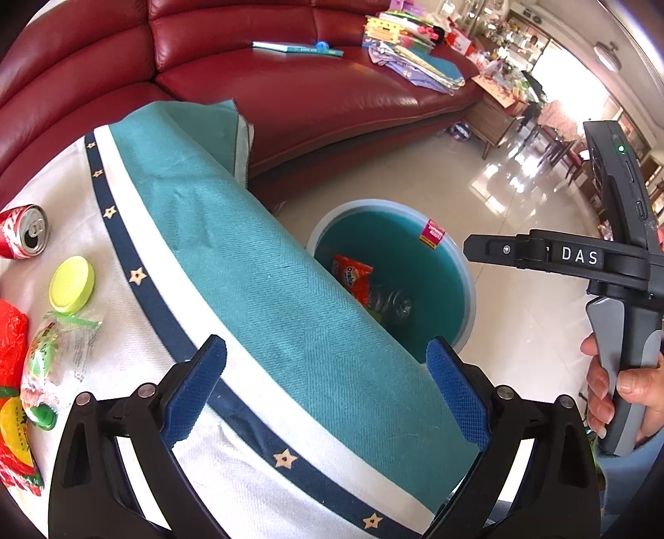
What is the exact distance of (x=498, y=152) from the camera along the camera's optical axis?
170.9 cm

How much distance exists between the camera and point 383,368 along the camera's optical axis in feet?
0.593

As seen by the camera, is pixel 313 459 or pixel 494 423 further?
pixel 313 459

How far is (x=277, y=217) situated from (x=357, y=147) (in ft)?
1.120

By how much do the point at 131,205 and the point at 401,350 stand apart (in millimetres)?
285

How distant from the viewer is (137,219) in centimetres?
19.0

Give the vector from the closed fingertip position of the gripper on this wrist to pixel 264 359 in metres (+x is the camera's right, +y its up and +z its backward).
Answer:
(-0.041, -0.027, -0.035)

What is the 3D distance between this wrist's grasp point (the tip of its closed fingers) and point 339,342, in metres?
0.057

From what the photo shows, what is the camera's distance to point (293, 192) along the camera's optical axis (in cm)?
69.0

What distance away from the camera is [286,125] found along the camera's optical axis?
45.5 cm

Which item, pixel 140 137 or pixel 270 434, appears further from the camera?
pixel 140 137

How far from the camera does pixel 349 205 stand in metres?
0.323

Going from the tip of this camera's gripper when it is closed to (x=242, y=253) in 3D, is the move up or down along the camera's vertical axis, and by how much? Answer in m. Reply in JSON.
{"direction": "up", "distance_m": 0.048}

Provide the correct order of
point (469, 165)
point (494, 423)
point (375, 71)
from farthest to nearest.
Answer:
1. point (469, 165)
2. point (375, 71)
3. point (494, 423)

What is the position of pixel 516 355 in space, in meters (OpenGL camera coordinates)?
(0.785, -0.349, -0.778)

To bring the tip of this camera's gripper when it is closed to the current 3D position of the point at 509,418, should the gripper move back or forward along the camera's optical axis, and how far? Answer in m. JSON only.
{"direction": "back", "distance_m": 0.080}

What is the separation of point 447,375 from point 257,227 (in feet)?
0.593

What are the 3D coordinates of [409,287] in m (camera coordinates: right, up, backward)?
(0.149, -0.031, -0.429)

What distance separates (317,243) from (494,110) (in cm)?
174.7

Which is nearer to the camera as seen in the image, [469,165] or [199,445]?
[199,445]

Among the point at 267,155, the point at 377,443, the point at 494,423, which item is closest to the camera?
the point at 494,423

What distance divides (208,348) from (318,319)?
0.102 metres

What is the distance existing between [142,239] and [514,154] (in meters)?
2.969

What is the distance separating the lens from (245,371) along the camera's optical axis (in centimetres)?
15.9

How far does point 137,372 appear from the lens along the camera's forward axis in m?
0.137

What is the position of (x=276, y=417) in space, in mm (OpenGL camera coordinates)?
(-32, -100, -149)

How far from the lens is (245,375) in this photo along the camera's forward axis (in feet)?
0.517
